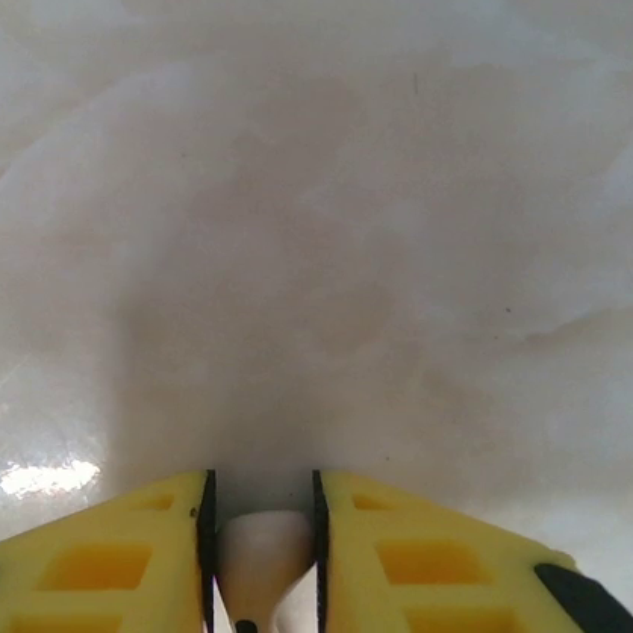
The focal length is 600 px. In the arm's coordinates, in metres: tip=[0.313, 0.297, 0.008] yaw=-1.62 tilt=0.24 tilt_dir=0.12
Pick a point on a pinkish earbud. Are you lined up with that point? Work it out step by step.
Pinkish earbud: pixel (262, 558)
Where the gripper would land: (266, 501)
Offset right in the image ≈ -0.001 m
Offset up in the image ≈ -0.005 m
Image right, in the arm's axes = (cos(yaw), sin(yaw)) = (cos(-1.62), sin(-1.62)) = (-0.049, -0.999)
Image up, in the arm's axes = (-sin(yaw), cos(yaw)) = (0.999, -0.049)
Move = offset right · image right + offset up · image up = -0.001 · (-0.049, -0.999) + (-0.005) · (0.999, -0.049) = (-0.005, 0.001) m
Target = tip + move = (0.313, 0.297) + (-0.005, 0.001) = (0.308, 0.298) m
Distance to move = √((-0.005)² + 0.001²) = 0.005 m
Lined up (within 0.02 m)? 0.005 < 0.02, so yes
